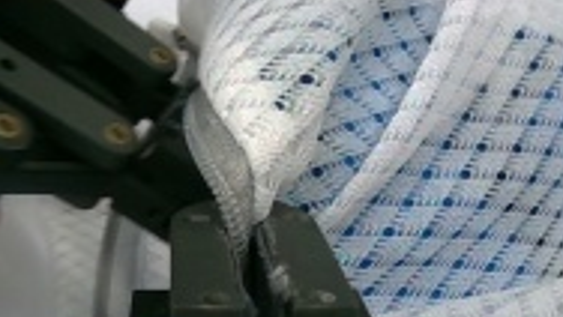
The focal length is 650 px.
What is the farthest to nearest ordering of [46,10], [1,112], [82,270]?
[82,270]
[46,10]
[1,112]

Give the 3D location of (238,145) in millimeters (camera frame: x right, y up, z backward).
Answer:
(-8, 2, -114)

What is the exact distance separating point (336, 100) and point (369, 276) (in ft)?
0.140

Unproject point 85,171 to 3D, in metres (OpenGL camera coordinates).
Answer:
(-0.037, -0.002, -0.120)

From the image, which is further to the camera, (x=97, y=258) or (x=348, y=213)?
(x=97, y=258)

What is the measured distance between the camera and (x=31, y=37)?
14.7 cm

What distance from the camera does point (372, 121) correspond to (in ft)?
0.521

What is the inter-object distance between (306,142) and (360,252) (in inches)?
1.57

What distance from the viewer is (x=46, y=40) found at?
5.80 inches

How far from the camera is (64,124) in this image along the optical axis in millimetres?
119

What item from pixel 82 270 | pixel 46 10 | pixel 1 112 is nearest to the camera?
pixel 1 112

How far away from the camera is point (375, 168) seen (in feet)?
0.508

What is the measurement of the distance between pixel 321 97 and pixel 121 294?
111 mm

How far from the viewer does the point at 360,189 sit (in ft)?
0.500

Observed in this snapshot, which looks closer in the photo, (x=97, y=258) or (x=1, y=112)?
(x=1, y=112)

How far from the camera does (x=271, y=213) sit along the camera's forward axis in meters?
0.111

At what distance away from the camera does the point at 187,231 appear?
0.100 m

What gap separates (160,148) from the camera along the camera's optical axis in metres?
0.113

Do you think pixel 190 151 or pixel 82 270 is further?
pixel 82 270

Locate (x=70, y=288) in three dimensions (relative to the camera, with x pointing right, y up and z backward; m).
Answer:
(-0.072, -0.044, -0.211)

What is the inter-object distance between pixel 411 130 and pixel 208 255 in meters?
0.082

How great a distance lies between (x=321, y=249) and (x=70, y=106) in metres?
0.059

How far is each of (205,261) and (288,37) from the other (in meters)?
0.063
